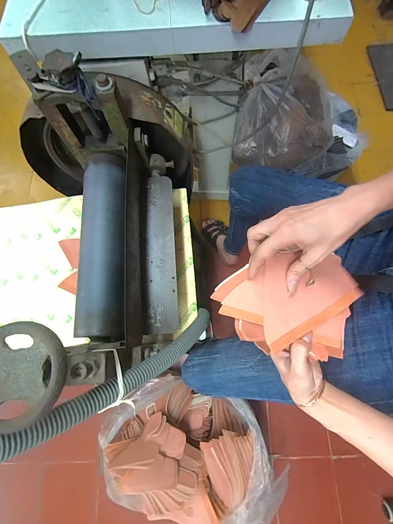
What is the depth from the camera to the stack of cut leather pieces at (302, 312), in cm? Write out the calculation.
Edge pixels: (211, 295), (361, 295)
Real size across the line of sight ≈ 19.9 cm
Size in the image = 361 - 211 = 150 px
Focal length ≈ 250 px
Depth = focal length * real size / size in the image = 250 * 19.9 / 150 = 33.2 cm
